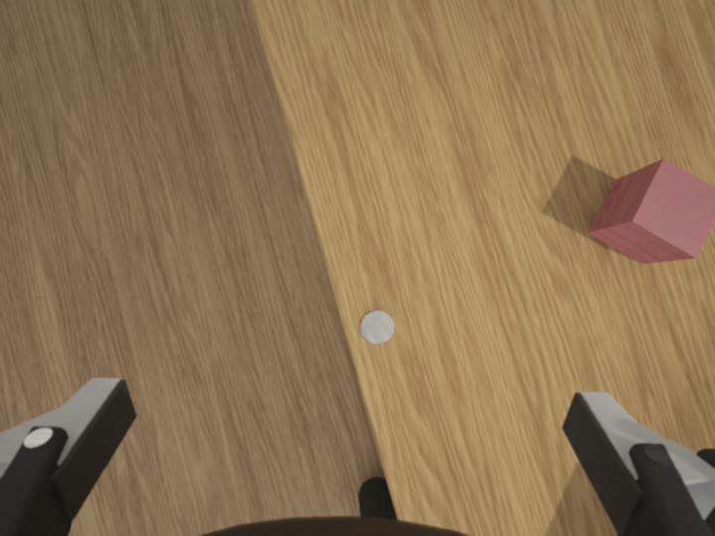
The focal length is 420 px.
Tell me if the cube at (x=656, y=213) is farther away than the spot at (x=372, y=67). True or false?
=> false
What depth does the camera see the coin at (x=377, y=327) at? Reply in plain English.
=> In camera coordinates, the coin at (x=377, y=327) has a depth of 30.0cm.
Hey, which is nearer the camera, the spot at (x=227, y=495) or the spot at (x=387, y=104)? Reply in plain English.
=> Measured from the camera, the closer of the spot at (x=227, y=495) and the spot at (x=387, y=104) is the spot at (x=387, y=104).
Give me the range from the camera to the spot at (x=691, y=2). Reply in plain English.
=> From the lens, the spot at (x=691, y=2) is about 33.2cm away.
